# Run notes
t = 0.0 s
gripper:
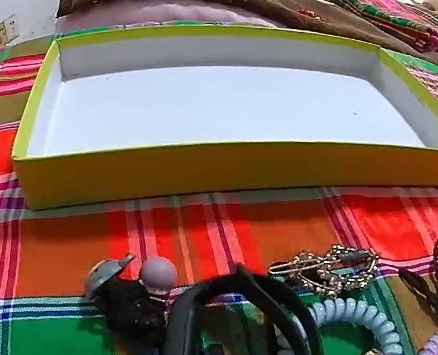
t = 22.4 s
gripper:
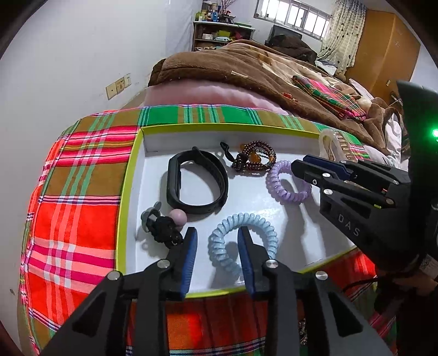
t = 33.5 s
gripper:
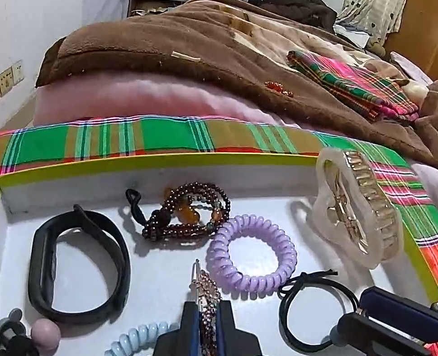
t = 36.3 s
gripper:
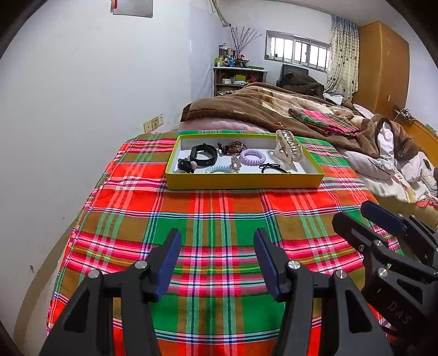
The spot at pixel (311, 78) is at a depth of 178 cm.
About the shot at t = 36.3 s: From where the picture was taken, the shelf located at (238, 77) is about 206 cm away.
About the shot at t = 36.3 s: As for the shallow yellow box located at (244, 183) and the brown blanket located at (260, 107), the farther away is the brown blanket.
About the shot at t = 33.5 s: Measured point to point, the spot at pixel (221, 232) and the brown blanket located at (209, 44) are 38 cm apart.
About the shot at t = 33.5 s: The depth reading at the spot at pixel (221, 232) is 16 cm.
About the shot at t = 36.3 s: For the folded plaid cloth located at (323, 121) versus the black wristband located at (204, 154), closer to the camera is the black wristband.
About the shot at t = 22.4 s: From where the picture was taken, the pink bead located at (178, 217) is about 12 cm away.
